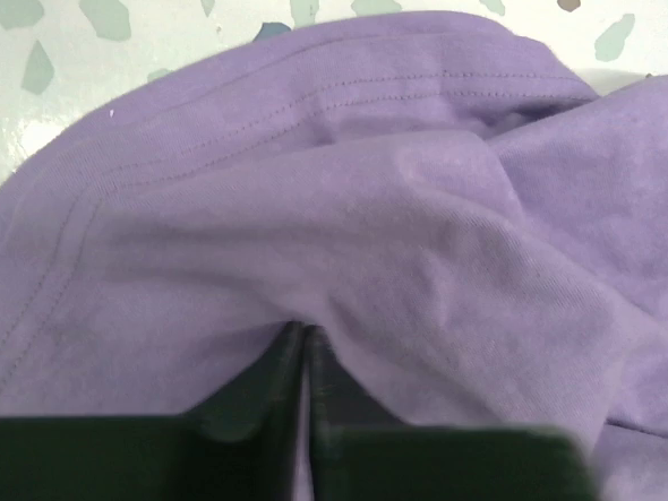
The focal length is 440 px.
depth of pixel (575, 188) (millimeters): 145
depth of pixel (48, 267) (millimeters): 123
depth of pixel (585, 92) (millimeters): 153
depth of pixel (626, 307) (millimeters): 127
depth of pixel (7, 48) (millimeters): 124
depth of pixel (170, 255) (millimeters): 124
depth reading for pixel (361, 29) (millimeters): 149
